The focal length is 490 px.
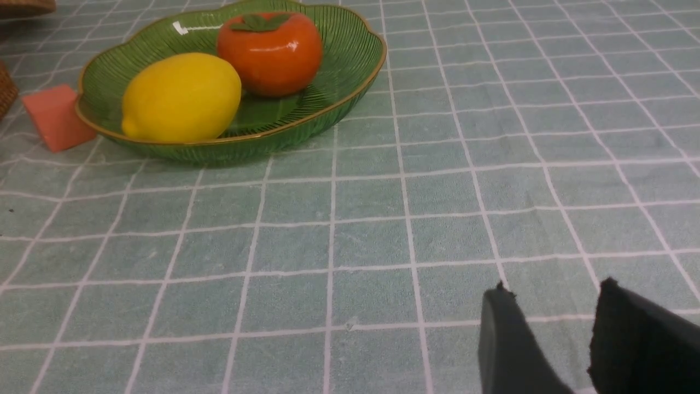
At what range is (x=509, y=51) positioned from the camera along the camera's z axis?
465 mm

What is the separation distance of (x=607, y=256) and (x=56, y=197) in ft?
1.188

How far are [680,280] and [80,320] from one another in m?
0.322

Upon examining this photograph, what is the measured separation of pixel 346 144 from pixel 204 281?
0.493 feet

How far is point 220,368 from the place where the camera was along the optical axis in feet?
0.801

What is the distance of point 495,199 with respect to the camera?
31.9cm

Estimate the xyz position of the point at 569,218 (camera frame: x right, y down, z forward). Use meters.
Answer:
(0.126, 0.007, 0.302)

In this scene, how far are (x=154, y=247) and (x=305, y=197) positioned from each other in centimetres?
9.9

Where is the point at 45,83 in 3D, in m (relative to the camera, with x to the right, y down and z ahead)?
(-0.309, -0.120, 0.488)

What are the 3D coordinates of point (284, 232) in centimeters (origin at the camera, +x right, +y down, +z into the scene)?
(-4.8, 1.7, 31.0)

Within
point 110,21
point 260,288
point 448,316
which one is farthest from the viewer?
point 110,21

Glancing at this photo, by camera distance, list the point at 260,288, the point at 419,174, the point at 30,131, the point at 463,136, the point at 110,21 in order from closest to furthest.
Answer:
the point at 260,288, the point at 419,174, the point at 463,136, the point at 30,131, the point at 110,21

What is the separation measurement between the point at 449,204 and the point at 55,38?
52.2 centimetres

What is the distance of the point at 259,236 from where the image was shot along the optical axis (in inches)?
12.18

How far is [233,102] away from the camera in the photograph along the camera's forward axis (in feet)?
1.180

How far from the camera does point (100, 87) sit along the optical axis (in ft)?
1.378

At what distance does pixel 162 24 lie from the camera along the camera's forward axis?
470 mm

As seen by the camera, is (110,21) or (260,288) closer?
(260,288)

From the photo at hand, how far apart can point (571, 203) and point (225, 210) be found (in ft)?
0.730

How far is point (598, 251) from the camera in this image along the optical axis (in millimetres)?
281

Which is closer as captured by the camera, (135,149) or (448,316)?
(448,316)

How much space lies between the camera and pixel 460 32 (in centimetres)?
50.4

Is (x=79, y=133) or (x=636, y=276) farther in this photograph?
(x=79, y=133)
